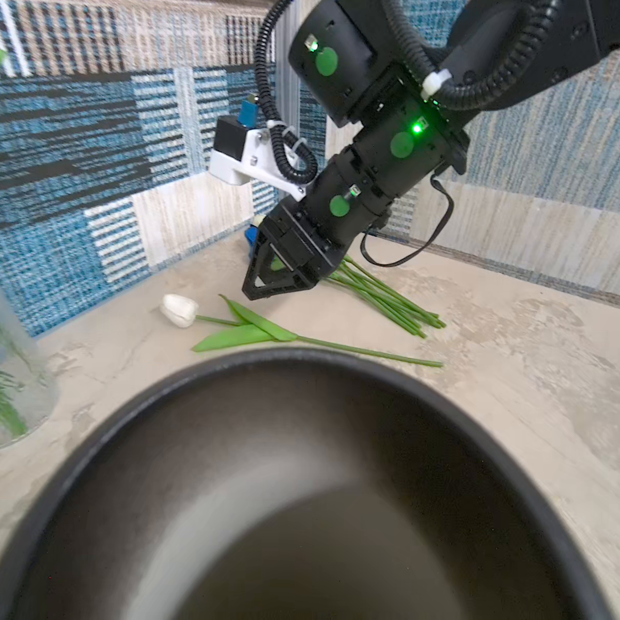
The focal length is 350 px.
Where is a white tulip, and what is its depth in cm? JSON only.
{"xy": [181, 311], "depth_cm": 41.5}
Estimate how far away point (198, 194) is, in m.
0.605
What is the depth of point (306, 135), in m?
0.712
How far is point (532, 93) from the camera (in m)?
0.193
